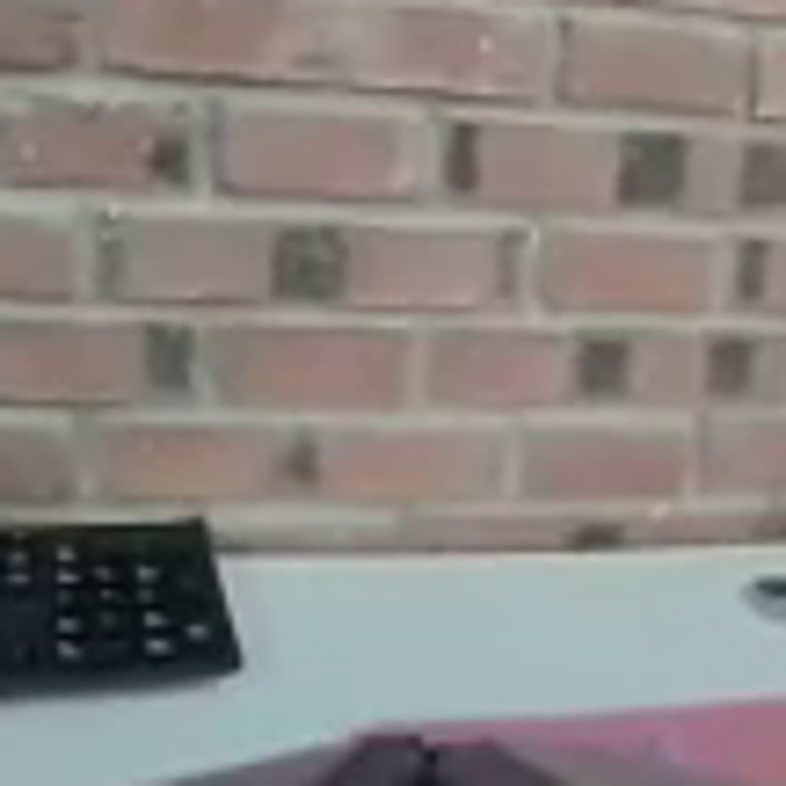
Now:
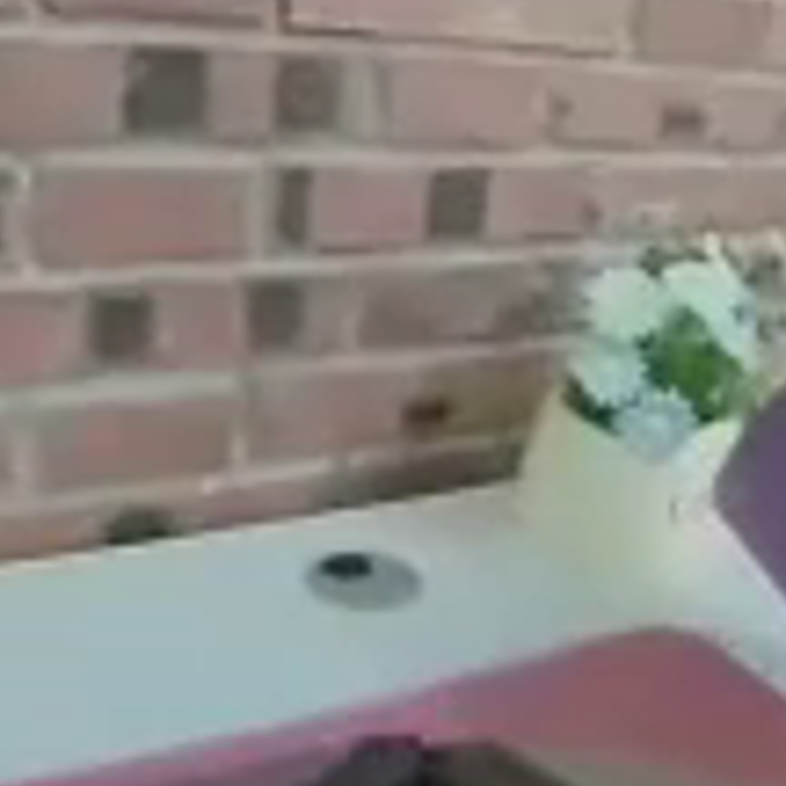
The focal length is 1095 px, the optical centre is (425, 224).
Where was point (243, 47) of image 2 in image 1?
[717, 134]
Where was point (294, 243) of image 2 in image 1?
[750, 303]
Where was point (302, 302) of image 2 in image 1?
[752, 355]
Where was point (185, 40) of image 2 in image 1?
[670, 127]
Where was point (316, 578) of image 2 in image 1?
[751, 596]
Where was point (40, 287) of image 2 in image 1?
[540, 327]
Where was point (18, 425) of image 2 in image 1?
[511, 440]
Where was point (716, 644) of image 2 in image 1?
out of view
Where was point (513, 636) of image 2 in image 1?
out of view
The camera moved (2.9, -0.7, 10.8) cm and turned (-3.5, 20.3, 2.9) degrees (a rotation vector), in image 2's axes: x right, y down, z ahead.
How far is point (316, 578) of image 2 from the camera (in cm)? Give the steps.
Same point in image 1: (751, 596)
Lens distortion: too large to triangulate
Estimated depth ~ 52.8 cm
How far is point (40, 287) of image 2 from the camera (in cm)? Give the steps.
Same point in image 1: (540, 327)
Lens distortion: too large to triangulate
Estimated depth ~ 49.8 cm
